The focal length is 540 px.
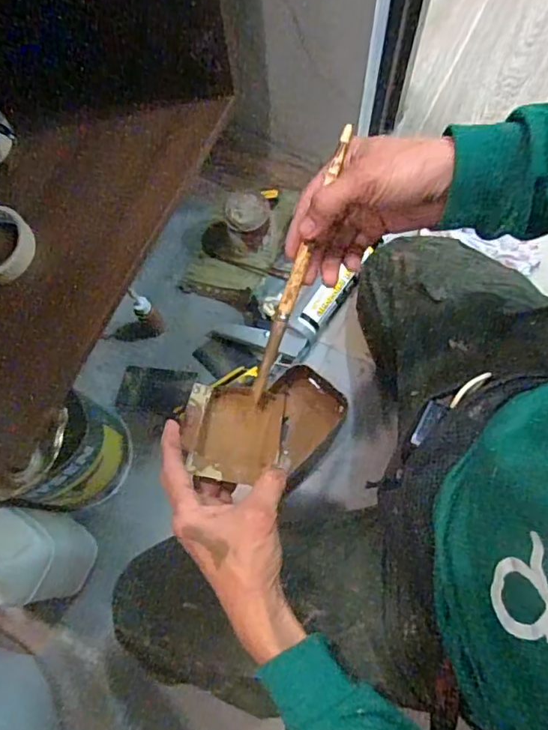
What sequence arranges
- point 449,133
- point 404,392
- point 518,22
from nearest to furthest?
point 449,133 < point 404,392 < point 518,22

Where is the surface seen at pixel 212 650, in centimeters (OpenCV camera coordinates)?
(-6.4, 29.6, 54.3)

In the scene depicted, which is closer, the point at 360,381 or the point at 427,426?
the point at 427,426

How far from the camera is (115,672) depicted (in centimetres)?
75.2

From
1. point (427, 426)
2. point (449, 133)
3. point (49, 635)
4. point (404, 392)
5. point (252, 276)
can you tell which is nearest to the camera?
point (449, 133)

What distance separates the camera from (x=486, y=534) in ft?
1.344

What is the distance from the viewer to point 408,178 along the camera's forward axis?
0.378m

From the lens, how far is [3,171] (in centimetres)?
70.3

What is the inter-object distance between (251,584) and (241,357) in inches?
20.72

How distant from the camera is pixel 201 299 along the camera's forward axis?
0.900 meters

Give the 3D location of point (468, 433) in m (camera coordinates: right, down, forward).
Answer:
(0.160, 0.058, 0.459)

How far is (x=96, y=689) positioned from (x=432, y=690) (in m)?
0.521

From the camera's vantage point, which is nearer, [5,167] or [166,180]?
[5,167]

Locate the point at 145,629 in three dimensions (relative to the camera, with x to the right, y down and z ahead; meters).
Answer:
(-0.144, 0.295, 0.580)

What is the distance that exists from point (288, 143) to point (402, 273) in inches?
13.20

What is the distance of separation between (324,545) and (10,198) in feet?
1.981

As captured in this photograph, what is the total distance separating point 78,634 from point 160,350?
447 mm

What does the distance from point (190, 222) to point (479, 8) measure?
2.094 feet

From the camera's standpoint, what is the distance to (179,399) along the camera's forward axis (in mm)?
864

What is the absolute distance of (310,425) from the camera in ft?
2.648

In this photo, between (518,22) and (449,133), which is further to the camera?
(518,22)

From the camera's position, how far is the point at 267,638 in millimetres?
365

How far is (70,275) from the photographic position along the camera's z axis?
804mm
